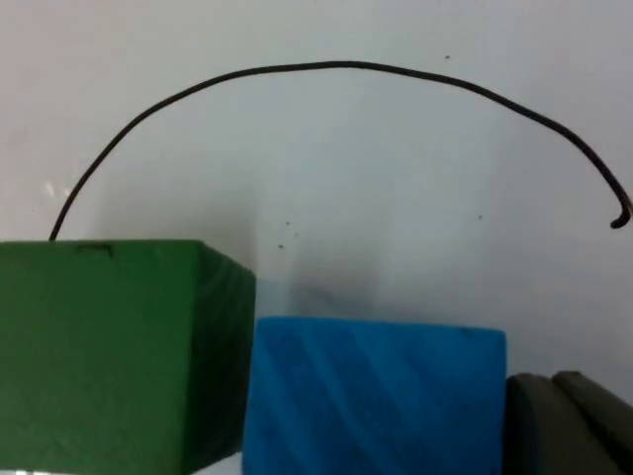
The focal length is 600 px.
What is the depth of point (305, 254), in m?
0.18
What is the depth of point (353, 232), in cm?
17.6
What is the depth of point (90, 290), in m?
0.13
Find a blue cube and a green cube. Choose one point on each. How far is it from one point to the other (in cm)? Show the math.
Blue cube: pixel (376, 395), depth ≈ 11.6 cm
Green cube: pixel (108, 355), depth ≈ 12.5 cm
Offset across the image ≈ 5.5 cm
Depth offset = 12.5 − 11.6 = 0.9 cm
Straight-line distance = √(offset across the image² + depth offset²) = √(5.5² + 0.9²) = 5.6 cm
